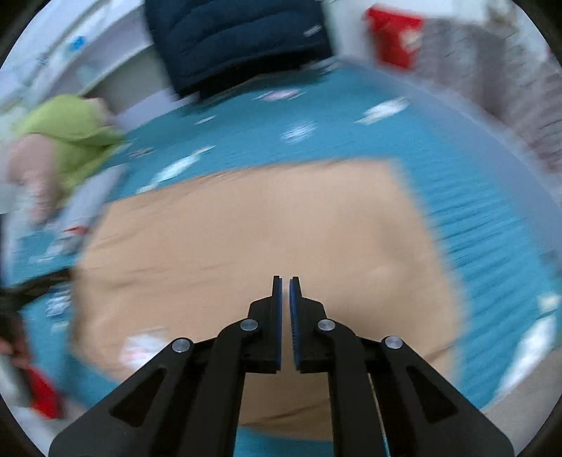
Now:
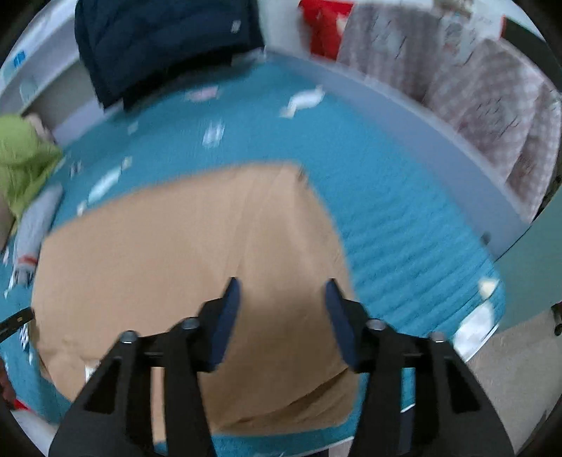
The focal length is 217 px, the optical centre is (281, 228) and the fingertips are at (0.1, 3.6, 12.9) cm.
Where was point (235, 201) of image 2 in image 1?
[322, 192]
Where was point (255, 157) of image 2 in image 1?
[339, 155]
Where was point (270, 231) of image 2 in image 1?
[361, 225]
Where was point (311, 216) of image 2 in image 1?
[408, 213]
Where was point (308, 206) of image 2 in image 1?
[405, 204]
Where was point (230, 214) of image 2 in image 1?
[317, 205]
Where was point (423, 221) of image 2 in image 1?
[500, 234]
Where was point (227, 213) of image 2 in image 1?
[312, 204]
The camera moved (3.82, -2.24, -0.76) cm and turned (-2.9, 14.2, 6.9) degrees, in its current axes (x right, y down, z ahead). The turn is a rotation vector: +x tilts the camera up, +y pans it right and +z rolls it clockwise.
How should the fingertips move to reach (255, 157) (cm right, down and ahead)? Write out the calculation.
Match in image 1: (339, 155)
Lens distortion: too large to triangulate
Estimated depth ≈ 32.9 cm
Right of the camera ≈ -4.0 cm
Down from the camera ≈ -11.2 cm
Offset = (right, down, depth) - fingertips = (-4.0, -11.2, 32.9) - (0.1, 3.6, 12.9) = (-4.1, -14.8, 20.0) cm
Is that point where the fingertips would close? no
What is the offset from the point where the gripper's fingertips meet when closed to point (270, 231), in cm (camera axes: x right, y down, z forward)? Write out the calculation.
Match in image 1: (361, 225)
Lens distortion: too large to triangulate
Estimated depth ≈ 20.4 cm
Right of the camera = (x - centre x) × depth / focal length = (270 - 281) × 20.4 / 217 = -1.0 cm
Down from the camera = (y - centre y) × depth / focal length = (231 - 228) × 20.4 / 217 = 0.3 cm
Offset = (right, down, depth) - fingertips = (-1.0, 0.3, 20.4) - (0.1, 3.6, 12.9) = (-1.1, -3.3, 7.5) cm
Is that point where the fingertips would close? no
